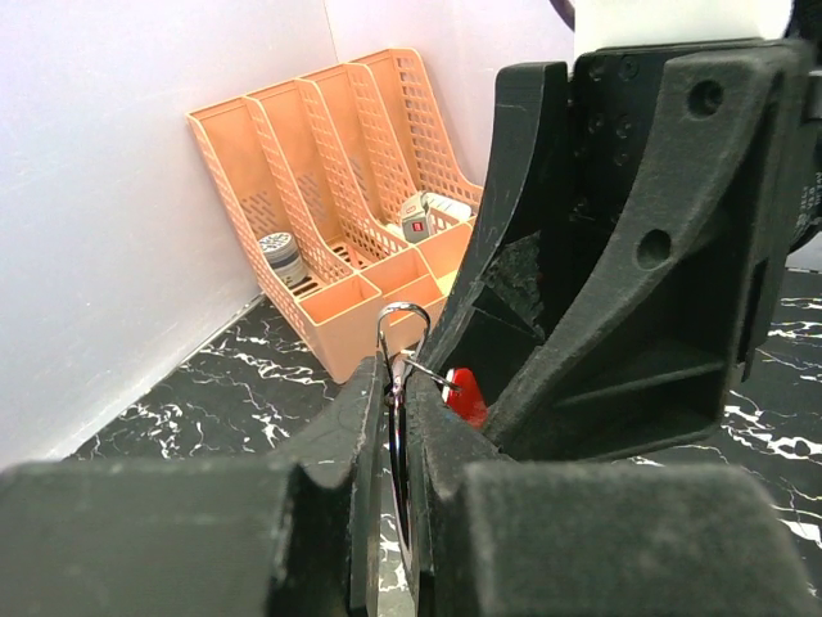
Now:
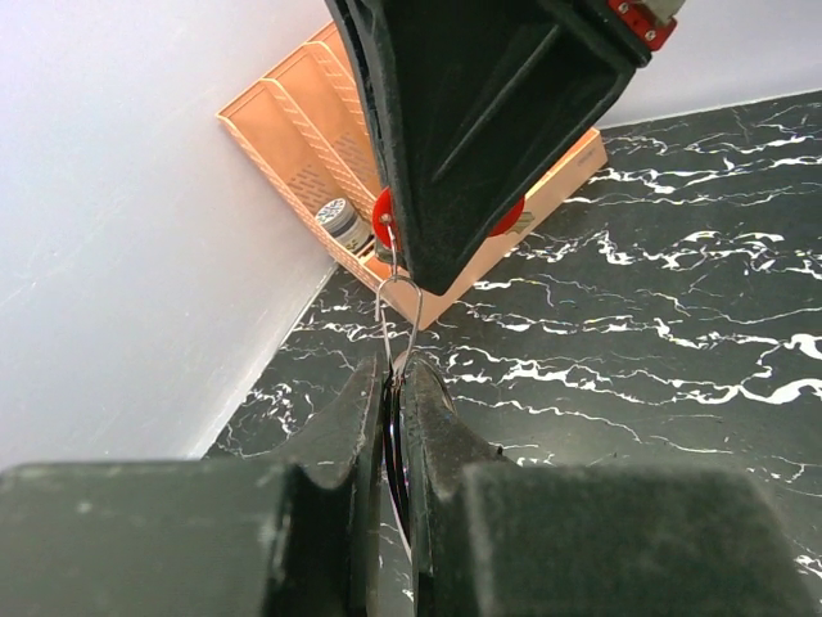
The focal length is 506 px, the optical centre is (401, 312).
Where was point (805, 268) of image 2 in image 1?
hidden
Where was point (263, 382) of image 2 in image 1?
[152, 398]
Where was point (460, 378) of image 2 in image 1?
hidden
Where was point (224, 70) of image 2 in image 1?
[208, 75]
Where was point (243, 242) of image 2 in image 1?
[174, 246]
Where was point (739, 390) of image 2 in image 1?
hidden
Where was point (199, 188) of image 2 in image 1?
[145, 179]
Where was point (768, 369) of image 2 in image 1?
hidden
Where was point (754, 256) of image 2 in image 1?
hidden
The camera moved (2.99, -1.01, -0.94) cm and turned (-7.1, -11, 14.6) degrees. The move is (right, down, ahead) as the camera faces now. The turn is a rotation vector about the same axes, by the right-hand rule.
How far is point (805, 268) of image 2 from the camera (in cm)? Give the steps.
In image 1: hidden, so can't triangulate
Depth by eye ≈ 40.8 cm
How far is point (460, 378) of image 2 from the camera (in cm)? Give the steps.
In image 1: hidden, so can't triangulate
Depth by eye ≈ 52.2 cm
